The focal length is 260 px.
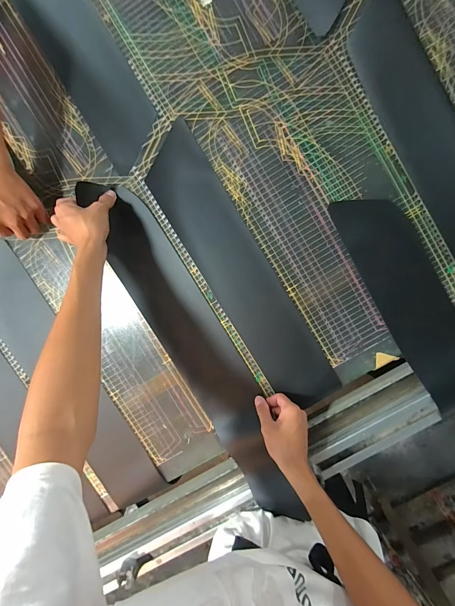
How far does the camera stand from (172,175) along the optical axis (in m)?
0.450

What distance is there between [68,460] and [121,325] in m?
0.274

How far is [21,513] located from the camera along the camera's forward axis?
20.4 cm

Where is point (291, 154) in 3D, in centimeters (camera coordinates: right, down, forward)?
(11.0, -25.7, 45.5)

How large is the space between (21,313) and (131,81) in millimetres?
462

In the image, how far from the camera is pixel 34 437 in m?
0.251

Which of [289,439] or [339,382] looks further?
[339,382]

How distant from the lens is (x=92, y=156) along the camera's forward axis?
47.3 cm

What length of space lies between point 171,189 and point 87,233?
0.518ft

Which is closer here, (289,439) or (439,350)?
(289,439)

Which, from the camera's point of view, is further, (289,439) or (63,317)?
(289,439)

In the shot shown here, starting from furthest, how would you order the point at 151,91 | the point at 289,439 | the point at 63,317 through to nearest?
the point at 151,91 → the point at 289,439 → the point at 63,317

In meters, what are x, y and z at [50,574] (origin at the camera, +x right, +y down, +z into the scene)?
(-0.126, 0.194, 0.188)

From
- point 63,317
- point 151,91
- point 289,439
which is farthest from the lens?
point 151,91

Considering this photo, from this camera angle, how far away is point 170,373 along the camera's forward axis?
0.501 metres

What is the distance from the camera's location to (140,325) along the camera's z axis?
49.2cm

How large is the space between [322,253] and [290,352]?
0.188m

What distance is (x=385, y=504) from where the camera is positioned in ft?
4.084

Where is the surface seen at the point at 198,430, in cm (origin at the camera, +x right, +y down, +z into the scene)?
(-5.6, 24.6, 50.6)

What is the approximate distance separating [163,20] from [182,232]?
1.177ft

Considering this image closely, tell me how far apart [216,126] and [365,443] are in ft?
2.072

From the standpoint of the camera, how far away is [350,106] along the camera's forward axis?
0.444 metres

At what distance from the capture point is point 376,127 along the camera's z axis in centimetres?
44.5
